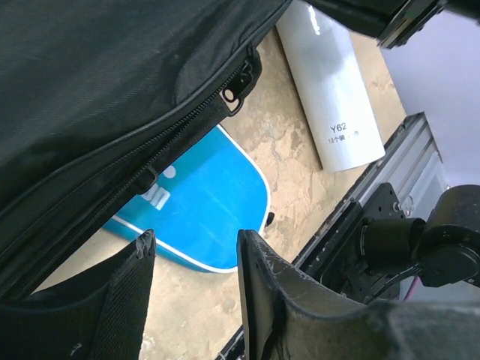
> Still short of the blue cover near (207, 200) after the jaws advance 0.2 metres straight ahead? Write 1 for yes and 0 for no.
0
